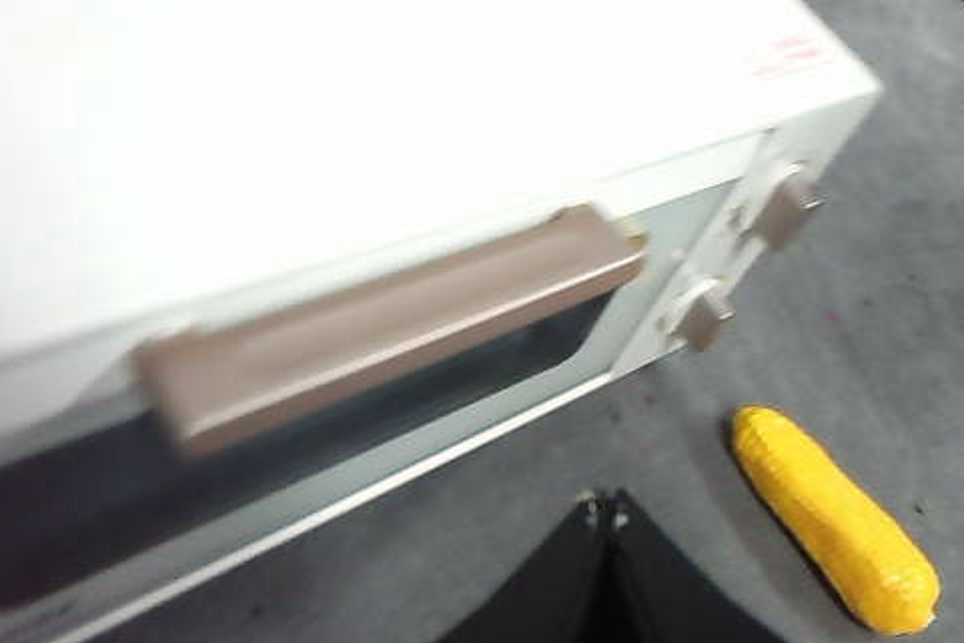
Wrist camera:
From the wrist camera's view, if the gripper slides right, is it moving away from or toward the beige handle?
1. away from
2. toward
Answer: 1. away from
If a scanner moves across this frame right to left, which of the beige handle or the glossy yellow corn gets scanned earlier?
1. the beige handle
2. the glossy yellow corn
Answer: 2. the glossy yellow corn
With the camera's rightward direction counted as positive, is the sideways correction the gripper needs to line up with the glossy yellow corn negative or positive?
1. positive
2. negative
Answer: 1. positive
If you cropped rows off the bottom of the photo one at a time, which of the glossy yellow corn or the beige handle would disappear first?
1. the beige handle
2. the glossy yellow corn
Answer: 2. the glossy yellow corn
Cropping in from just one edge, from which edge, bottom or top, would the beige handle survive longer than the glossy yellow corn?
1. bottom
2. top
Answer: 1. bottom
